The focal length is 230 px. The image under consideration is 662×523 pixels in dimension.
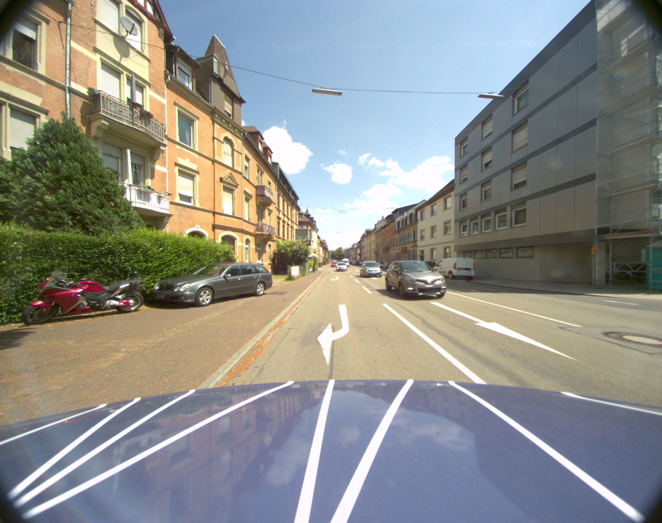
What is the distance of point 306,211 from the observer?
58.0m

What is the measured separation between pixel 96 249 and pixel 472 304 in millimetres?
11892

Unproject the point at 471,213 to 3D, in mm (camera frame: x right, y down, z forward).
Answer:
(13268, -4773, 22171)

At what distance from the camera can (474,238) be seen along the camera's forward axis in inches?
857

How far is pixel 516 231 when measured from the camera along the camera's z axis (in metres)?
16.7

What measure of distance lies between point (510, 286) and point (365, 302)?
33.3ft

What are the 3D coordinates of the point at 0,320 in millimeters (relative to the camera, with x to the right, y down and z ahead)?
(-7223, 1223, 5053)

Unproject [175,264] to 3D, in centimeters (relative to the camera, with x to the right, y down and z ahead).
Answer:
(-576, 2, 851)

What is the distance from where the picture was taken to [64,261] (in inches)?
232

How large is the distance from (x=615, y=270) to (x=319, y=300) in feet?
52.6

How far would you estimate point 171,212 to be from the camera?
41.1 feet

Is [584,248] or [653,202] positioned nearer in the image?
[653,202]

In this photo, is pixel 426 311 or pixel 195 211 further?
pixel 195 211

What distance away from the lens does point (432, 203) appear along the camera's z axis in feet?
105

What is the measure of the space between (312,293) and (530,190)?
52.4 ft

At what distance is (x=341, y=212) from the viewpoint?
32.0 meters

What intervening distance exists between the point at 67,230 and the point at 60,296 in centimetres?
241

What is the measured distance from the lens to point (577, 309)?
24.3ft

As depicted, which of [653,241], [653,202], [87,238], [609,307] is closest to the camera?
[87,238]

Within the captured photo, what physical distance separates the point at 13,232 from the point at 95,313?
238 cm

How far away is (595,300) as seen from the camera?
30.0ft

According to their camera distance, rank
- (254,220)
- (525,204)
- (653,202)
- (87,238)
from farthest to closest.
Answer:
(254,220)
(525,204)
(653,202)
(87,238)

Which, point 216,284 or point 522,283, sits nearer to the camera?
point 216,284
